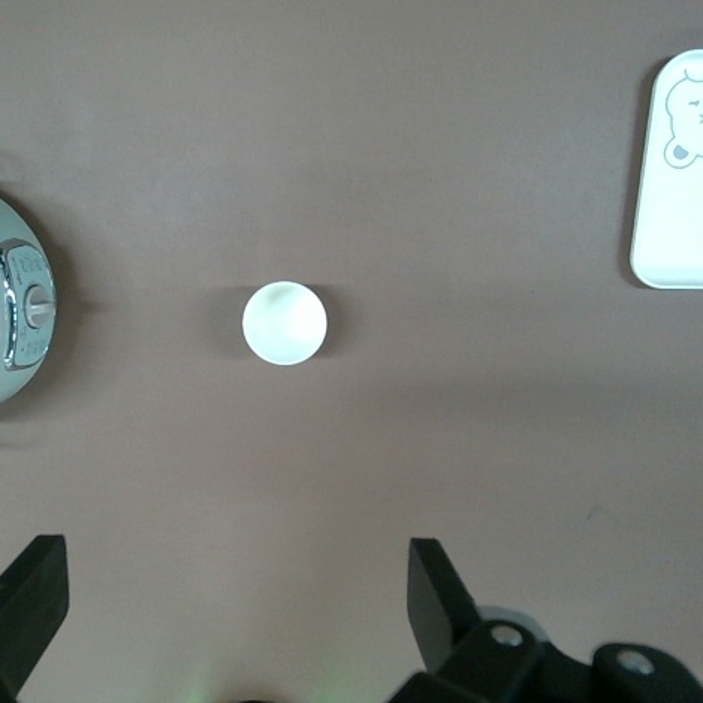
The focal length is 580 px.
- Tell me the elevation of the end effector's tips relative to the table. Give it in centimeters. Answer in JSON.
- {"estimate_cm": 46.2}
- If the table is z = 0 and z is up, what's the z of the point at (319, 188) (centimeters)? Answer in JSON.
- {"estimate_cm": 0.0}
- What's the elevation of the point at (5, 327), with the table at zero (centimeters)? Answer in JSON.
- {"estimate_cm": 12.1}
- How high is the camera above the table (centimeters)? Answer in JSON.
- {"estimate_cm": 61.0}
